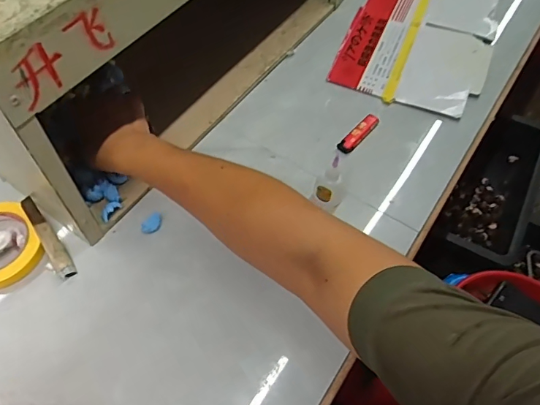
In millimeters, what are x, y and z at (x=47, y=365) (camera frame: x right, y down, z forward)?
(-235, 172, 464)

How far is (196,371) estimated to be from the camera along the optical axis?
1.524 feet

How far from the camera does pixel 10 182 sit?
22.54 inches

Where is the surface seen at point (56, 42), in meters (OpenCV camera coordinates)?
(-0.171, -0.129, 0.352)

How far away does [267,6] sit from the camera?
2.353 feet

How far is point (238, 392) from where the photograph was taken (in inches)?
17.95

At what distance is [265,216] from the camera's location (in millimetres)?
393

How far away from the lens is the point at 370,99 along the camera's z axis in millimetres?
665

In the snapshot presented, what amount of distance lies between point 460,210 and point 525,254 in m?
0.396

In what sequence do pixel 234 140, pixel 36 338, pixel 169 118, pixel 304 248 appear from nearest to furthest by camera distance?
pixel 304 248
pixel 36 338
pixel 234 140
pixel 169 118

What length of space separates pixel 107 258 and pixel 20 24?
0.928ft

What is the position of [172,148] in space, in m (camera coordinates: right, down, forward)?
(-0.105, -0.059, 0.476)

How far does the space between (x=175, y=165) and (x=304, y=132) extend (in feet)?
0.835

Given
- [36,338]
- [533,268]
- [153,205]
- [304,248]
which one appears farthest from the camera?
[533,268]

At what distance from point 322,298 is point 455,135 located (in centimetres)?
37.5

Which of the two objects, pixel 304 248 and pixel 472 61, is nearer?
pixel 304 248

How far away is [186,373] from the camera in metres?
0.462

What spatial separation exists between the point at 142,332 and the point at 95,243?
5.01 inches

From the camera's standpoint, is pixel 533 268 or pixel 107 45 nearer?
pixel 107 45

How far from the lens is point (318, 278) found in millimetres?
378

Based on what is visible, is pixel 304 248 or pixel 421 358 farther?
pixel 304 248

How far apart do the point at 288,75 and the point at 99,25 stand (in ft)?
1.177

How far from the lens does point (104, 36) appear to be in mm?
387
